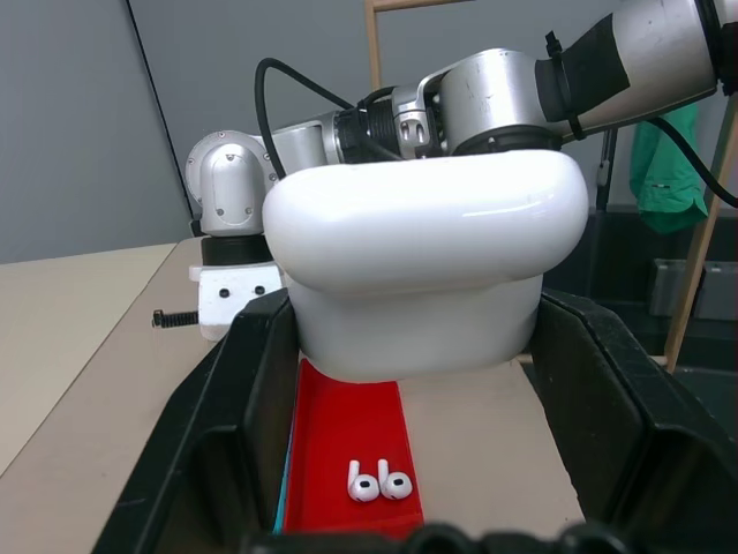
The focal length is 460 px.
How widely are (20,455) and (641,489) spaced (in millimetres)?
404

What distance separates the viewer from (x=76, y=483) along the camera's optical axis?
0.976 feet

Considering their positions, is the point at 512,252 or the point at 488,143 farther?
the point at 488,143

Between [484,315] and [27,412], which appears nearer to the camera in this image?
[484,315]

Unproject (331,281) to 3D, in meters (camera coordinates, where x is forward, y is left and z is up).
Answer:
(0.072, 0.006, 0.000)

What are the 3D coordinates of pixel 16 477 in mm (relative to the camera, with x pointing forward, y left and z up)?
(307, 241, -136)

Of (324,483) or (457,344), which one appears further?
(324,483)

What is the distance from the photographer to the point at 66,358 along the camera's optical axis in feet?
1.404

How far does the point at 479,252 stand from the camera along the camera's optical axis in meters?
0.070

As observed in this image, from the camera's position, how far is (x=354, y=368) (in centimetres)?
9.0

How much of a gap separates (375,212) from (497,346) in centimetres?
3.9

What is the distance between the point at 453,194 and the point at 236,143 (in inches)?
9.72

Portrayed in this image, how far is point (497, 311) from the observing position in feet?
0.273

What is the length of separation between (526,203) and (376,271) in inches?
0.98

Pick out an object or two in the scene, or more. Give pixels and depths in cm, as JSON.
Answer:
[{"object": "case", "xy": [428, 264], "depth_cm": 7.0}]

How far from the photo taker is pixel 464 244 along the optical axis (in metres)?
0.069

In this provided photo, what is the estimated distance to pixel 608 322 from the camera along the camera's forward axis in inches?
2.93

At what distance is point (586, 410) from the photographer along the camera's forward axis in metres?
0.070
